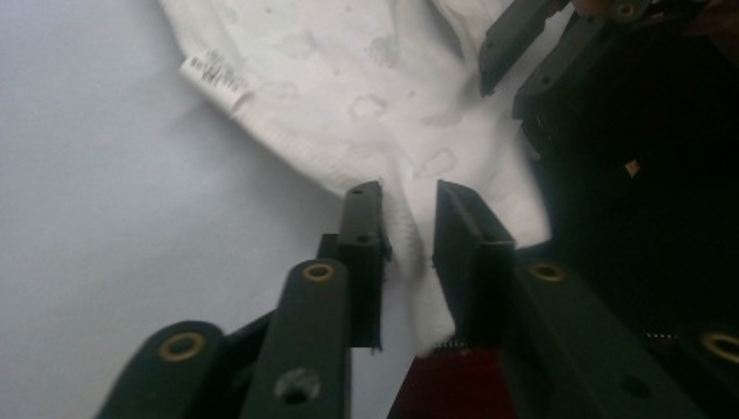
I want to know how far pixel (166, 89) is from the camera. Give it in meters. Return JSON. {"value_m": 0.128}
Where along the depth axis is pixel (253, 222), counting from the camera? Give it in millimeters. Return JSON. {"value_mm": 128}
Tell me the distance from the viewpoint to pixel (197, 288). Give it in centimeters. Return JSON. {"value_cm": 11.3}
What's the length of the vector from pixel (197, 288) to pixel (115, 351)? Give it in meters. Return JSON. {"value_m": 0.025}
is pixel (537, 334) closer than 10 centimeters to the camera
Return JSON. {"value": true}
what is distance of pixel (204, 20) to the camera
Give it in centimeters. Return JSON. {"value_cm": 12.9}
